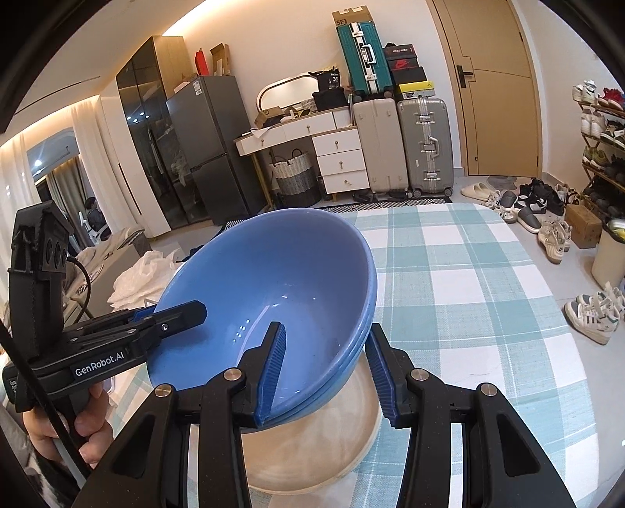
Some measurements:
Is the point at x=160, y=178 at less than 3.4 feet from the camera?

No

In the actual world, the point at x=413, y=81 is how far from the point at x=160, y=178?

10.3 feet

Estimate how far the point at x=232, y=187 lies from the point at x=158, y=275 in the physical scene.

5.4 feet

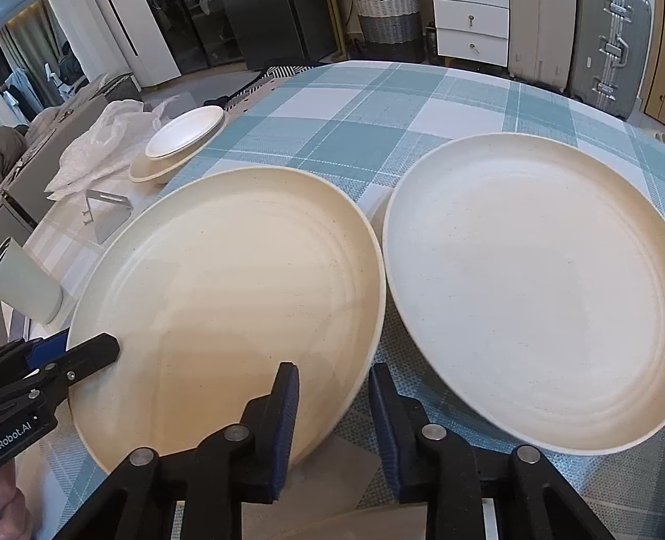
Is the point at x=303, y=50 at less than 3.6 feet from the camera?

No

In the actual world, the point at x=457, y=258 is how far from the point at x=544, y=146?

0.4 feet

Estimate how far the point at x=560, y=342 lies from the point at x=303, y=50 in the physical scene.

7.2 feet

